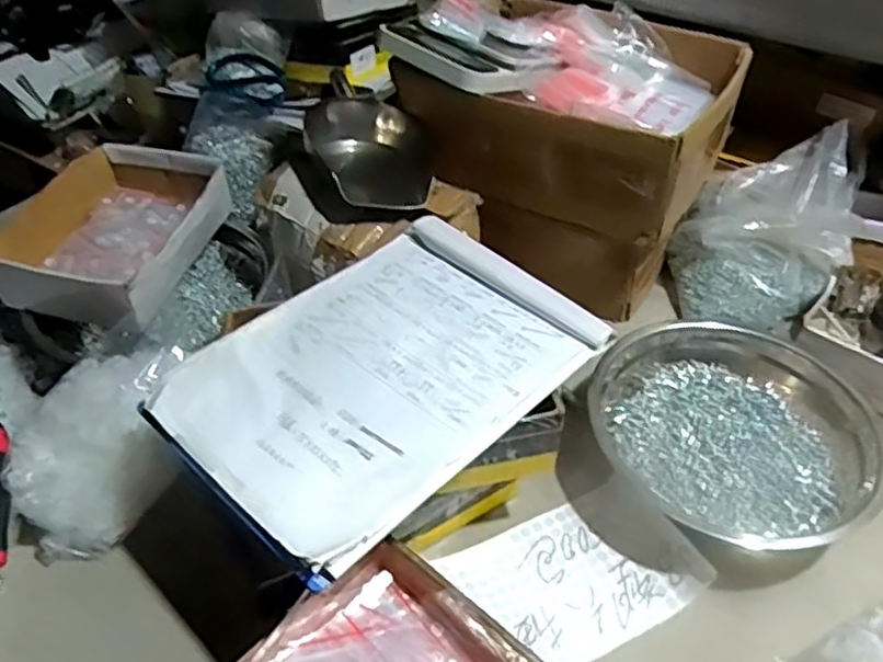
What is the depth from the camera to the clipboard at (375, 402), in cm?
55.3
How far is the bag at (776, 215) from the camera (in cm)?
81.3
